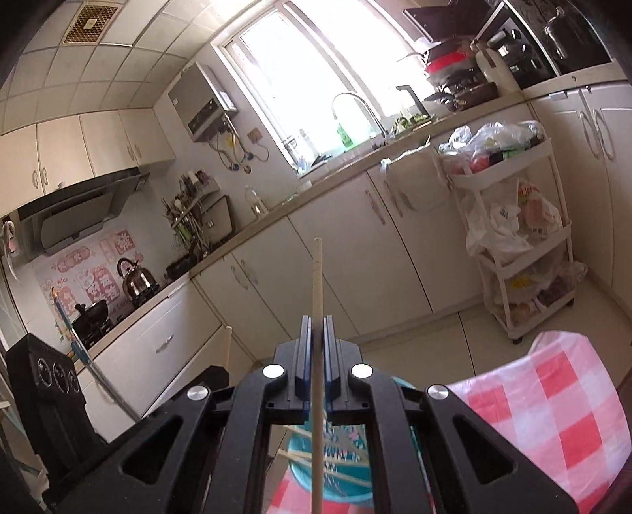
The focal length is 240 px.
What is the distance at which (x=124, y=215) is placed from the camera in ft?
4.69

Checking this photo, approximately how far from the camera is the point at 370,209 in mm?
871

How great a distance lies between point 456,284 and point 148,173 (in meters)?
1.99

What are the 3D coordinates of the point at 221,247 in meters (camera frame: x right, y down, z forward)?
(-0.479, -0.087, 1.141)

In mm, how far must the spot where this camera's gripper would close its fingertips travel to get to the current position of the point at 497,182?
618

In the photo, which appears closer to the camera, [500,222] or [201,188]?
[500,222]

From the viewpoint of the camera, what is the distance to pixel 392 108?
1.17 meters

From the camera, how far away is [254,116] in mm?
1322

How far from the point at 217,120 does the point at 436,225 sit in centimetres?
139.8

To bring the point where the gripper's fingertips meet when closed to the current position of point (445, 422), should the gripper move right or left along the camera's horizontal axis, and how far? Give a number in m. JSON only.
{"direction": "right", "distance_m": 0.036}

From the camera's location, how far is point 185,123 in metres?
1.28

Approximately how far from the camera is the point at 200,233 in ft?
5.20

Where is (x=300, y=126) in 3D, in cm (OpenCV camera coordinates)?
(-10.9, -88.0, 137.0)

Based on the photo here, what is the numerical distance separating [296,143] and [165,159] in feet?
3.43

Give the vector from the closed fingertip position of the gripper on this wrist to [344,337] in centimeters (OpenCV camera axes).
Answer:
(13.3, 32.5, 105.2)

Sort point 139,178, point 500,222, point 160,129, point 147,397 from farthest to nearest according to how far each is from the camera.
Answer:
point 160,129, point 139,178, point 147,397, point 500,222

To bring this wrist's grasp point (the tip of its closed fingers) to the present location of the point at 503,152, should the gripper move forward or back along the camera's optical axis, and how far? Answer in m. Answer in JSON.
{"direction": "forward", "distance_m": 0.306}

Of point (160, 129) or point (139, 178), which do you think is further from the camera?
point (160, 129)

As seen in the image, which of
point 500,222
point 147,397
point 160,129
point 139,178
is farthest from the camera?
point 160,129

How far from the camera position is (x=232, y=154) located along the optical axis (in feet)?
4.74

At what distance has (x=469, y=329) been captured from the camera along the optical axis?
84.3 cm

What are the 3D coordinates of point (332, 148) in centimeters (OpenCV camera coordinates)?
(8.8, -70.9, 135.7)

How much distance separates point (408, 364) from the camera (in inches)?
35.53

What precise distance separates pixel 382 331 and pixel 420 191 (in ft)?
2.28

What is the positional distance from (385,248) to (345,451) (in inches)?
31.77

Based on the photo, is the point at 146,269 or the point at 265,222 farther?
the point at 146,269

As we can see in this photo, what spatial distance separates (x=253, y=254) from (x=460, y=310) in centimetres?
99.1
